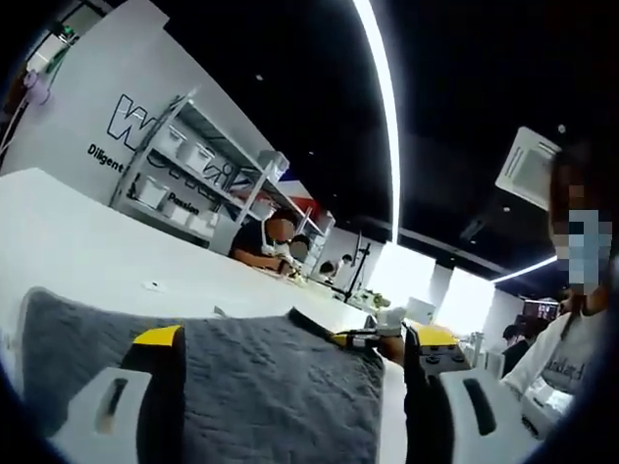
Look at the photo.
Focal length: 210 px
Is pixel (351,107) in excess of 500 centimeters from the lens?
no
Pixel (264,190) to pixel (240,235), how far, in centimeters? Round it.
Straight line: 217 centimeters.
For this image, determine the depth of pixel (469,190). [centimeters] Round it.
Approximately 272 centimeters.
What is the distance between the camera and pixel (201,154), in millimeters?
It's about 1784 millimeters away.
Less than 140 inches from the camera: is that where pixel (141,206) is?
yes
